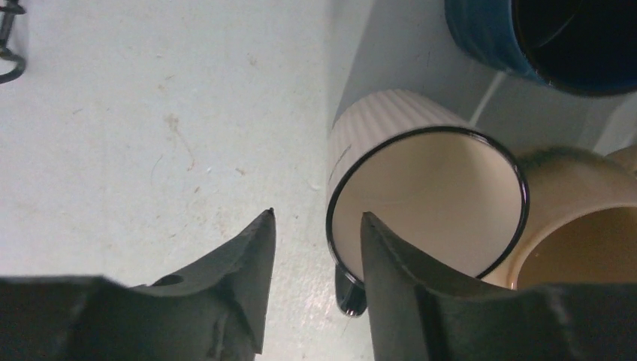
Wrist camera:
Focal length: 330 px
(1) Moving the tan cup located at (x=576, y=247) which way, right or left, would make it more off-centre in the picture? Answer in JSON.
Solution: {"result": "right"}
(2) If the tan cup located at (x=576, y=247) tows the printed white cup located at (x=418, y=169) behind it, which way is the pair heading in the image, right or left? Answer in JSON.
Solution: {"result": "right"}
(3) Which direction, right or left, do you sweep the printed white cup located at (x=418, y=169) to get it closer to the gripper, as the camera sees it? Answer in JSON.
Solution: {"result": "left"}
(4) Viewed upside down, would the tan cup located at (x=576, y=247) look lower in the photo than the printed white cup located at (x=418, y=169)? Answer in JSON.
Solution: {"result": "no"}
